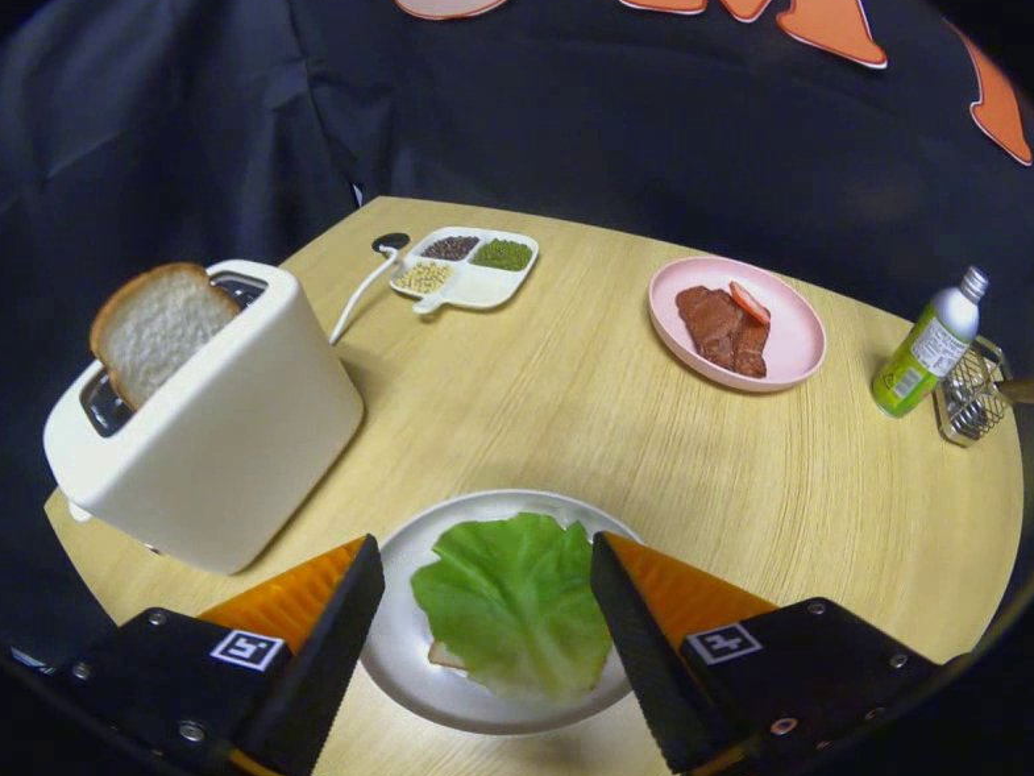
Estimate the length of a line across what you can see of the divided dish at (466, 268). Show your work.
True size ≈ 17.3 cm
Edge pixels: (392, 275), (535, 262)
Apparent size = √((535 − 392)² + (275 − 262)²) = 144 px
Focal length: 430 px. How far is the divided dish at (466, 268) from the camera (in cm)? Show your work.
Depth = focal length × true size ÷ apparent size = 430 × 17.3 ÷ 144 = 51.7 cm
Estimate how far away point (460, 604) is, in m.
0.22
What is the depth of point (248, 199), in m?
0.78
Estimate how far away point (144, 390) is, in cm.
19.8
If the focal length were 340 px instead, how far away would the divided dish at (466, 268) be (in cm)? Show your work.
Depth = focal length × true size ÷ apparent size = 340 × 17.3 ÷ 144 = 40.8 cm
